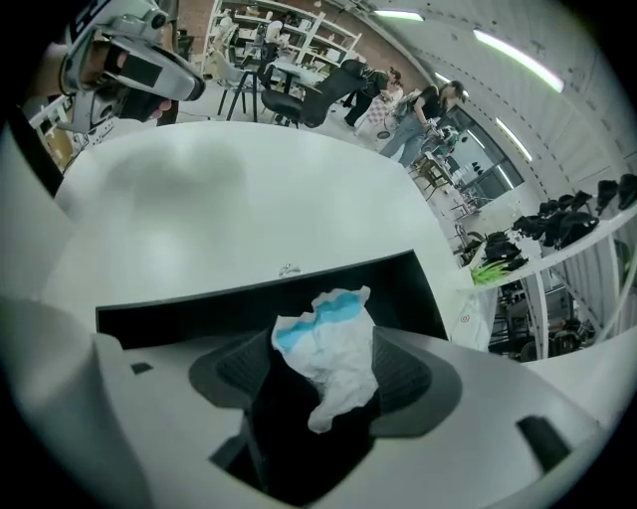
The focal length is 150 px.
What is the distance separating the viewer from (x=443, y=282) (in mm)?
258

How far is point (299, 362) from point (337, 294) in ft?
0.192

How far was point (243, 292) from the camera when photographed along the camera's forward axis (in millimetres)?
75

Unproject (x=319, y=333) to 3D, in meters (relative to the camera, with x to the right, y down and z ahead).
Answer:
(-0.001, 0.054, 0.095)

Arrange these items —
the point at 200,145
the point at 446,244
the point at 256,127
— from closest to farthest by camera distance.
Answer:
the point at 200,145, the point at 256,127, the point at 446,244

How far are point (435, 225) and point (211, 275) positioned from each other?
475mm

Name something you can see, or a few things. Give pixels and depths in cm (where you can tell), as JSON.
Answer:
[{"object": "black box", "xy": [180, 311]}, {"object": "crumpled white-and-blue wrapper", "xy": [326, 337], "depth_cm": 9.4}]

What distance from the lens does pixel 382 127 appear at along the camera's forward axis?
2.210 m

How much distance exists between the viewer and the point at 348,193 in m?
0.228

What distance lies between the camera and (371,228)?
0.217m

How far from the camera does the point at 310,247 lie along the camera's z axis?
0.527 feet

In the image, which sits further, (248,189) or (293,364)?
(248,189)

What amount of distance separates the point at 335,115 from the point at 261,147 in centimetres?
380.5

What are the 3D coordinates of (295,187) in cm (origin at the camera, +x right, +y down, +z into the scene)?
(-3.5, -8.8, 18.7)

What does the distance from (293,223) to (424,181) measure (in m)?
4.472

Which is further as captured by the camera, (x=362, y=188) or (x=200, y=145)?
(x=362, y=188)

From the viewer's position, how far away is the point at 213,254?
0.117m

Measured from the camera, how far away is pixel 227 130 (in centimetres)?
17.7
